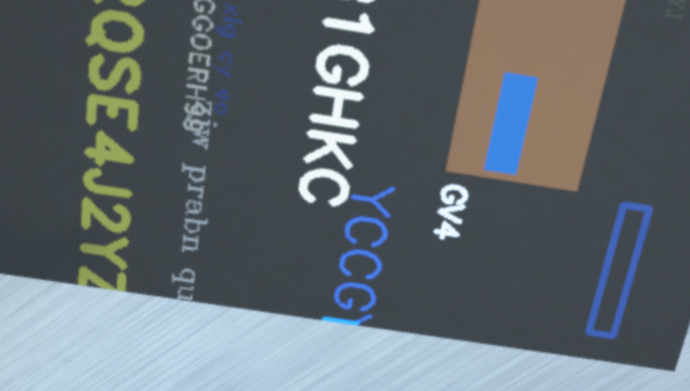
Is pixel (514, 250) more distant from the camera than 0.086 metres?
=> Yes.
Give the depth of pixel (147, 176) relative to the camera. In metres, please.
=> Around 0.20 metres.
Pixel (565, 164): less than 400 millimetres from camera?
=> Yes.
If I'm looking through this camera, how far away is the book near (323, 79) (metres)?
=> Somewhere near 0.19 metres.
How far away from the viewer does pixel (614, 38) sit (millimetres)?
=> I'd estimate 181 millimetres.
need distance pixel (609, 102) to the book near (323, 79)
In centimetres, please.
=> It's about 6 centimetres.
